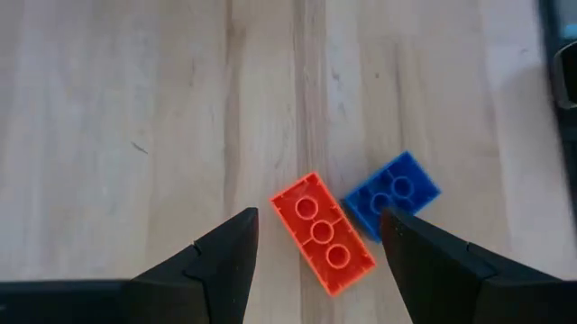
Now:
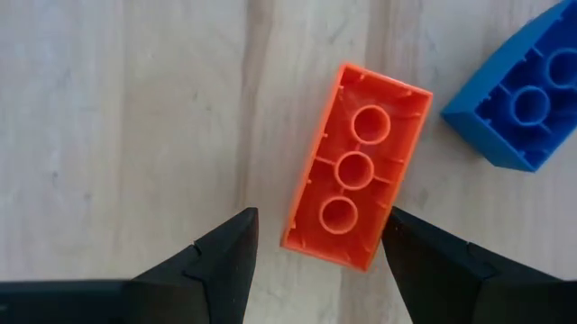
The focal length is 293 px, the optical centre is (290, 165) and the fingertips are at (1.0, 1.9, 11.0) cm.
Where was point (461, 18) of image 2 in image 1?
[351, 147]
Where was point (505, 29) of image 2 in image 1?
[377, 151]
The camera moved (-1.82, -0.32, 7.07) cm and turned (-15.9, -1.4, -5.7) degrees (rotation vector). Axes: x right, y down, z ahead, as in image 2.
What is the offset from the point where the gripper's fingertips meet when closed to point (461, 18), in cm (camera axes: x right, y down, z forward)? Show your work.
Match in image 1: (351, 147)
Lens distortion: small
Without the rotation = (351, 147) rotated by (15.9, 1.4, 5.7) degrees = (368, 69)
Parallax in x = 368 - 461 = -93 px
Pixels from centre = 368 - 290 = 78 px
Depth = (focal length * move right - pixels from centre * move ahead) / parallax = (293 * (-1.82) - 78 * 7.07) / (-93) = (-533.26 - 551.46) / (-93) = -1084.72 / (-93) = 11.7 cm
Right of the camera = (x - centre x) * depth / focal length = (461 - 290) * 11.7 / 293 = 6.8 cm
Down from the camera = (y - centre y) * depth / focal length = (18 - 165) * 11.7 / 293 = -5.9 cm
Offset = (right, down, depth) - fingertips = (6.8, -5.9, 11.7) - (1.0, 1.9, 11.0) = (5.8, -7.8, 0.7) cm
Between the fingers? no
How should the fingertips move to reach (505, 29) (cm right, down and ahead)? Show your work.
Match in image 1: (377, 151)
Lens distortion: small
Without the rotation = (377, 151) rotated by (15.9, 1.4, 5.7) degrees = (395, 76)
Parallax in x = 395 - 505 = -110 px
Pixels from centre = 395 - 290 = 105 px
Depth = (focal length * move right - pixels from centre * move ahead) / parallax = (293 * (-1.82) - 105 * 7.07) / (-110) = (-533.26 - 742.35) / (-110) = -1275.61 / (-110) = 11.6 cm
Right of the camera = (x - centre x) * depth / focal length = (505 - 290) * 11.6 / 293 = 8.5 cm
Down from the camera = (y - centre y) * depth / focal length = (29 - 165) * 11.6 / 293 = -5.4 cm
Offset = (right, down, depth) - fingertips = (8.5, -5.4, 11.6) - (1.0, 1.9, 11.0) = (7.5, -7.3, 0.6) cm
Between the fingers? no
